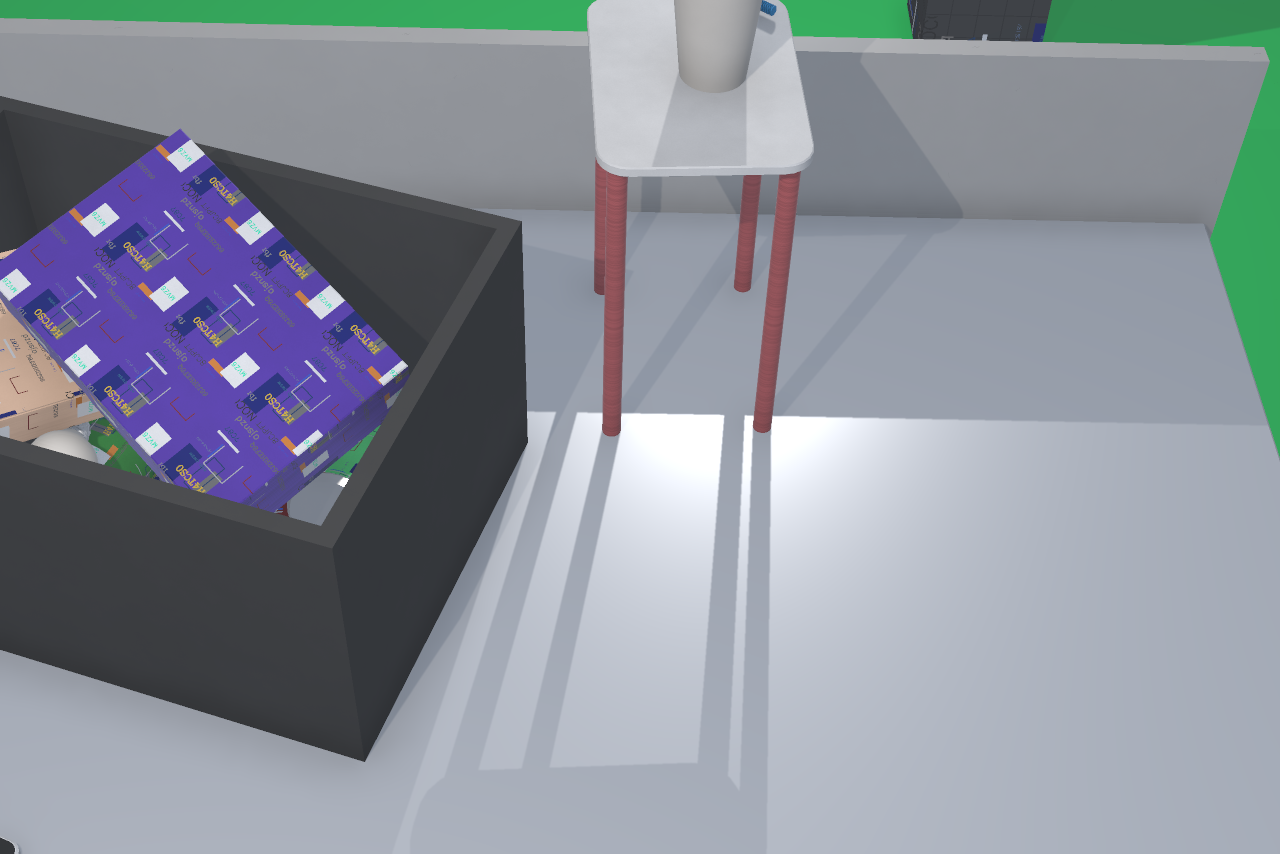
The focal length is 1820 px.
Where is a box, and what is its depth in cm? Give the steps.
Position in the image: (202, 331)
Endpoints: (83, 200), (325, 468)
Size in pixels = √((325 - 83)² + (468 - 200)²) = 361 px
Real size ≈ 23.0 cm
Depth = focal length × real size / size in pixels = 1820 × 23.0 / 361 = 116.0 cm
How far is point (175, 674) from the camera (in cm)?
118.8
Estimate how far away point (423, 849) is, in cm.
114.7
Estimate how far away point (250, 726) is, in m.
1.21
